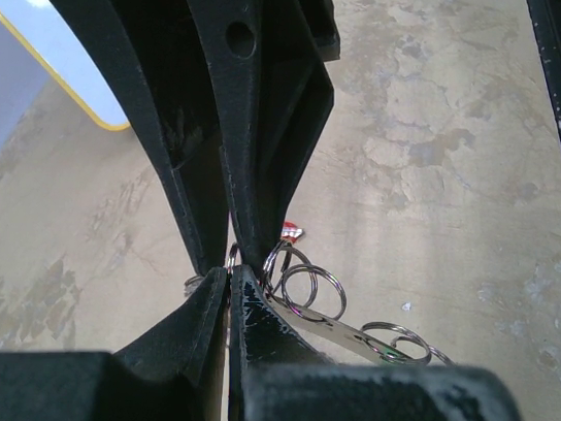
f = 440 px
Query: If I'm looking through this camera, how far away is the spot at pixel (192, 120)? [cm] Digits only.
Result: 14.6
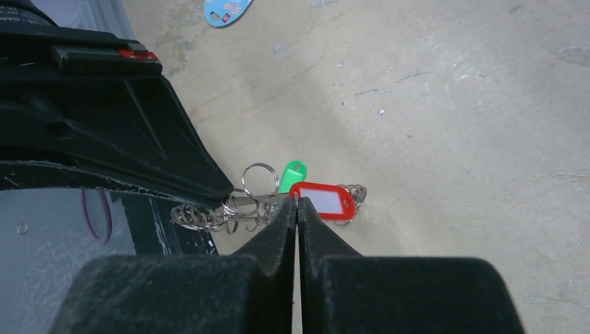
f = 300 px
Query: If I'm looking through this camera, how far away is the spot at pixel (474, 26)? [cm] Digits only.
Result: 26.5
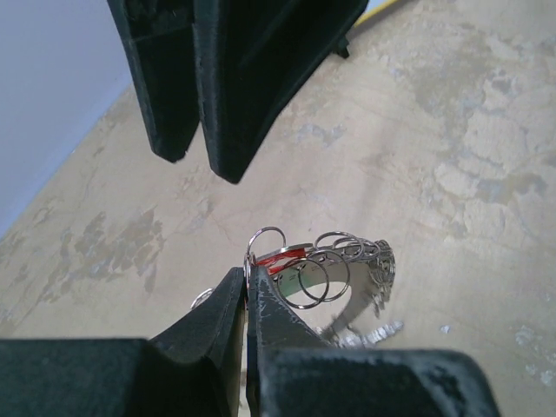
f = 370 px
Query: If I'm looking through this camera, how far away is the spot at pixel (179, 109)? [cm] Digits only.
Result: 14.1
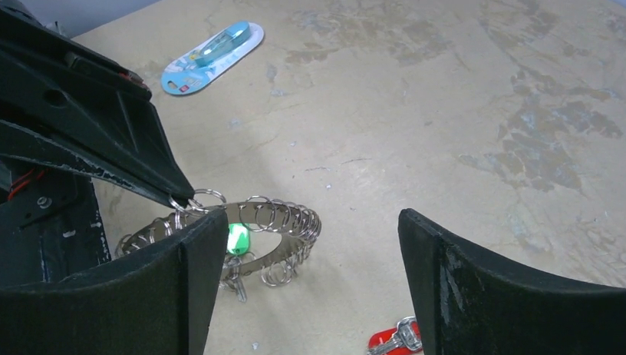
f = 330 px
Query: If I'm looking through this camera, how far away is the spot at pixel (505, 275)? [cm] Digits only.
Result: 7.3
